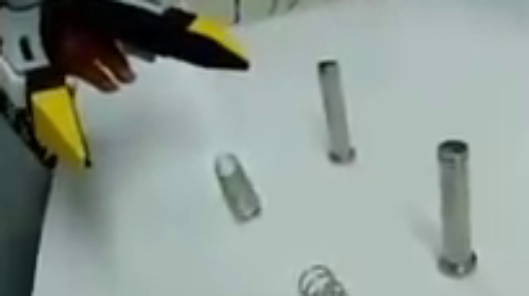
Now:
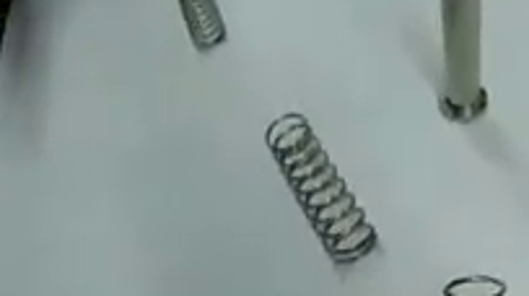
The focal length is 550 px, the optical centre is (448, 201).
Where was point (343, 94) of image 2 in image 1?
[360, 258]
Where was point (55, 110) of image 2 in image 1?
[105, 257]
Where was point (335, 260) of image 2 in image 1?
out of view
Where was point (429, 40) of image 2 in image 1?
[429, 218]
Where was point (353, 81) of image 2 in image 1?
[369, 249]
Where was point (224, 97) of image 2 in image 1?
[260, 258]
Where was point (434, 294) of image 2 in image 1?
out of view
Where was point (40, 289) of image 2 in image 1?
out of view
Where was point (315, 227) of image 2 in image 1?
out of view
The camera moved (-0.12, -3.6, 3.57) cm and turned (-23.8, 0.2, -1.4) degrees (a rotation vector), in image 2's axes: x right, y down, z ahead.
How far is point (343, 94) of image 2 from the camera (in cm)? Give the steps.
Same point in image 1: (360, 258)
Lens distortion: small
Corrected for the turn = (360, 258) rotated by (23.8, -0.2, 1.4) degrees = (355, 21)
Parallax in y = 21 - 94 = -73 px
Pixels from centre = 21 - 201 = -180 px
Depth = (focal length × move down - pixels from centre × move ahead) / parallax = (550 × (-3.6) - (-180) × 3.57) / (-73) = (-1980 - (-642.6)) / (-73) = -1337.4 / (-73) = 18.3 cm
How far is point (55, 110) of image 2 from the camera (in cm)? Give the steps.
Same point in image 1: (105, 257)
Lens distortion: too large to triangulate
Depth by eye ≈ 20.6 cm
